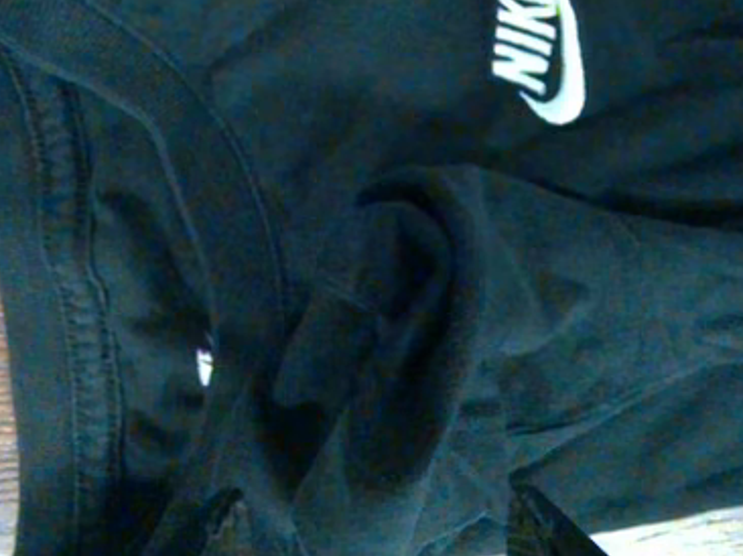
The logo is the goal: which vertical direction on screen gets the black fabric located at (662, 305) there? Up.
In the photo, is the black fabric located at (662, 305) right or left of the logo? Right.
